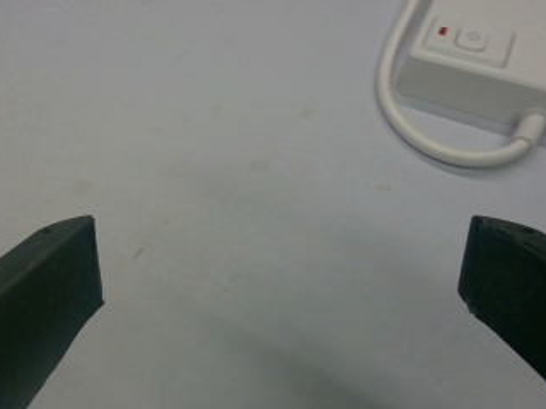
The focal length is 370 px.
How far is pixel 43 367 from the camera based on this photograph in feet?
0.215

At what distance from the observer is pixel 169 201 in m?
0.171

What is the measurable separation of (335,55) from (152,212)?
0.141 meters

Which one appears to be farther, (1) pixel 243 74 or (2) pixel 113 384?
(1) pixel 243 74

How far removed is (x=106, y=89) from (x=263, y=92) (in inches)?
3.66

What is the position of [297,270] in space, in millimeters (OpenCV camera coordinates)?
(10, 27, 153)

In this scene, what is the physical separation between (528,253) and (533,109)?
0.134m

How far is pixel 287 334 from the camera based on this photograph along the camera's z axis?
0.140 meters

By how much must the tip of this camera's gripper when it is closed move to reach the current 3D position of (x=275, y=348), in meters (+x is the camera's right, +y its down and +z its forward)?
(0.001, 0.047, 0.025)

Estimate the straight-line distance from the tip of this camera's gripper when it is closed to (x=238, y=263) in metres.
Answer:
0.048

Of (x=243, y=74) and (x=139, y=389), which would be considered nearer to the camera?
(x=139, y=389)

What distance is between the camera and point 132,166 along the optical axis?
18.2 centimetres

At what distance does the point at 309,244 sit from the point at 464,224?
6.7cm

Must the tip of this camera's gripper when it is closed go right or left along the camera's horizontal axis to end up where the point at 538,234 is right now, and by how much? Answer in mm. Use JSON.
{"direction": "right", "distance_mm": 56}

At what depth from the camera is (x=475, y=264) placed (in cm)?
9.0

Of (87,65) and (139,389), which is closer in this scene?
(139,389)

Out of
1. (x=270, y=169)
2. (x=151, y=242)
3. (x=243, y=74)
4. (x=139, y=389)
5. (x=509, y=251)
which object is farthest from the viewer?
(x=243, y=74)

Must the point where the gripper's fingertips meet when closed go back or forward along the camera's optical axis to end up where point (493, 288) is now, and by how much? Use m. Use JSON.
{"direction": "back", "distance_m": 0.028}

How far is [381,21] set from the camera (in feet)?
0.780

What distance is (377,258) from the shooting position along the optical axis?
156mm

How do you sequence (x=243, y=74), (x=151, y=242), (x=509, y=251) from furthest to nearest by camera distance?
(x=243, y=74) > (x=151, y=242) > (x=509, y=251)

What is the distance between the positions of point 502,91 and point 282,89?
0.346 feet

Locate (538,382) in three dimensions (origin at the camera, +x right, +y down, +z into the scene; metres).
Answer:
(0.089, 0.060, 0.133)

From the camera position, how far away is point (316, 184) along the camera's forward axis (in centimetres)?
17.5

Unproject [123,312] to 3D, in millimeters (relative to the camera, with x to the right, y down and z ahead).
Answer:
(-60, 43, 144)

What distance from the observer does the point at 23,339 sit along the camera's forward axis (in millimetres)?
61

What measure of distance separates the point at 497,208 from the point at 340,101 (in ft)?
0.297
